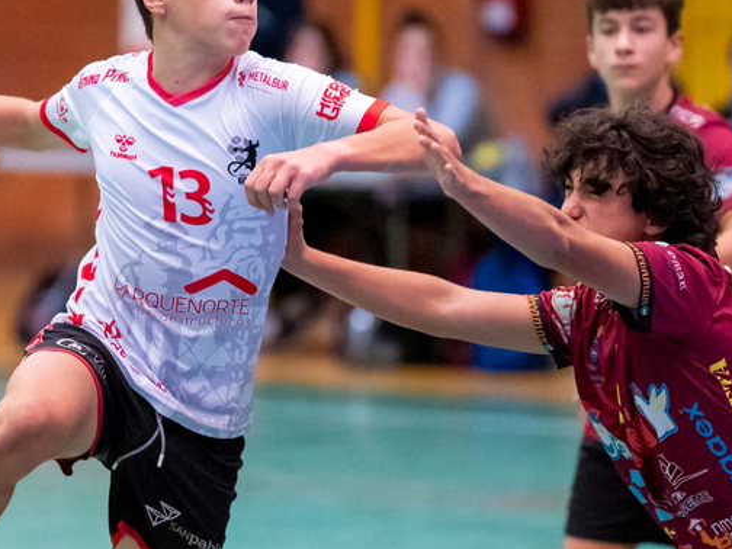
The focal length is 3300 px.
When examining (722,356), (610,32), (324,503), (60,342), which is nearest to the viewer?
(722,356)

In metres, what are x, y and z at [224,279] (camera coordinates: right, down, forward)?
(-0.30, 0.01, 6.89)

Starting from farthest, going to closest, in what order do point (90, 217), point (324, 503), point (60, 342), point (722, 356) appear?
point (90, 217) → point (324, 503) → point (60, 342) → point (722, 356)

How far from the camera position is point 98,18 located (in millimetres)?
28773

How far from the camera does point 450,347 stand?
20268 millimetres

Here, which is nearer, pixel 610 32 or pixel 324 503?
pixel 610 32

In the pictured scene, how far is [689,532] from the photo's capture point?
5900mm

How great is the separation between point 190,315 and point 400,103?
525 inches

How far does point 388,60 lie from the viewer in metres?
24.3

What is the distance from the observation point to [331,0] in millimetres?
26516

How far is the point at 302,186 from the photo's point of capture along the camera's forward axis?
5.87 m

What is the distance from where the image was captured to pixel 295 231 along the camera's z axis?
6.73m

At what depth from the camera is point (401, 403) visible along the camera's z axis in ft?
58.4

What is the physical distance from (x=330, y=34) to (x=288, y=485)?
6.24m

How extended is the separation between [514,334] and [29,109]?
1.54 metres

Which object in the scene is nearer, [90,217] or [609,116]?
[609,116]

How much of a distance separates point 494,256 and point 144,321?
12.8 metres

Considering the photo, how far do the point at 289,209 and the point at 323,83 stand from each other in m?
0.48

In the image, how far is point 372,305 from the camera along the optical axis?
21.7 ft

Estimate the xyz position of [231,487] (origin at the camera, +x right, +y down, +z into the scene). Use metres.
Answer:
(-0.29, 0.45, 7.01)

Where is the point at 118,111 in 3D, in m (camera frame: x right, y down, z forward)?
(-0.53, -0.35, 7.10)

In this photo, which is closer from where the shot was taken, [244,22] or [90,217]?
[244,22]

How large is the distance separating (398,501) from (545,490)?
67 cm
